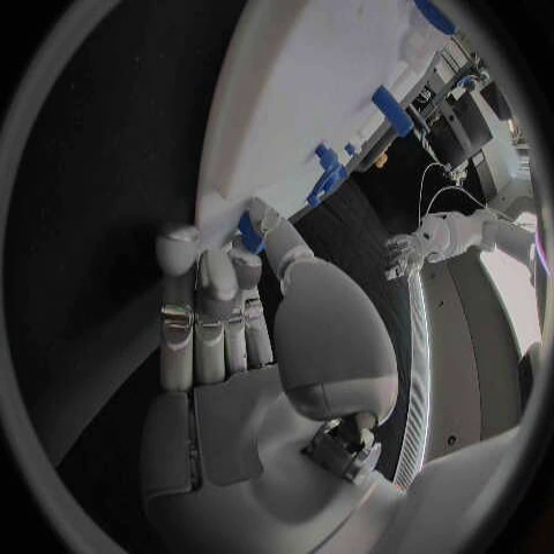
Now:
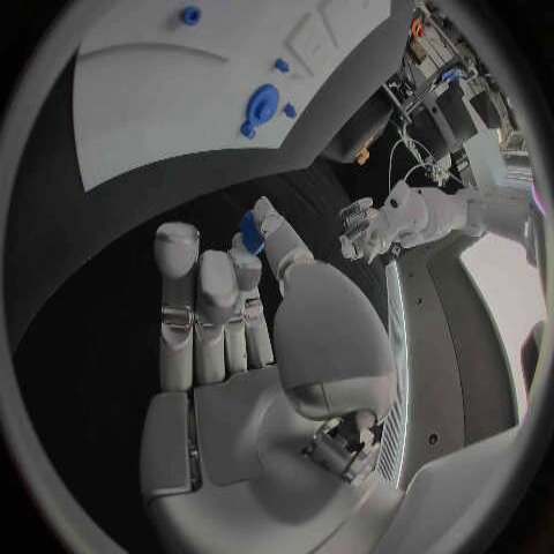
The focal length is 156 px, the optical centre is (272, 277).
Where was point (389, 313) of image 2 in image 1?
[412, 314]
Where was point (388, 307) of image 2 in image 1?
[410, 308]
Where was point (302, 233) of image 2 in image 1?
[329, 247]
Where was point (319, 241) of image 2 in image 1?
[344, 253]
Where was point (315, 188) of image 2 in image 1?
[337, 197]
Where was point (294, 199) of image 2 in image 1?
[319, 213]
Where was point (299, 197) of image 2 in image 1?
[323, 210]
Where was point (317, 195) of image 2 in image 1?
[340, 204]
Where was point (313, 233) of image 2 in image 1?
[338, 246]
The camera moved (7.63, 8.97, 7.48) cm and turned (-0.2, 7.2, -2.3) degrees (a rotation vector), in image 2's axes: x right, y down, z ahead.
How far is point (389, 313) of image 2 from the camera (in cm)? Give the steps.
In image 1: (412, 314)
Lens distortion: too large to triangulate
Depth ~ 188.7 cm
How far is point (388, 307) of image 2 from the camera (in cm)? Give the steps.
In image 1: (410, 308)
Lens distortion: too large to triangulate
Depth ~ 196.0 cm
